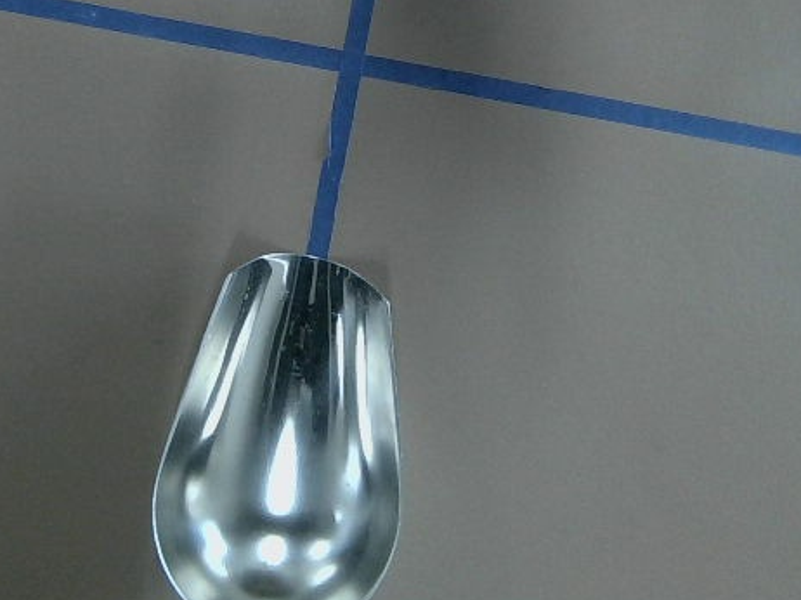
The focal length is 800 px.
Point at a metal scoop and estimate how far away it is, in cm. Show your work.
Location: (276, 486)
Opposite edges: (172, 430), (396, 430)
Apparent size = 396 - 172 = 224 px
Actual size ≈ 9.2 cm
Distance from the camera = focal length · actual size / apparent size = 800 · 9.2 / 224 = 32.9 cm
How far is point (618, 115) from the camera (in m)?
0.361
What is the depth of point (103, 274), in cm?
35.2
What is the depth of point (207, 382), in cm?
33.0
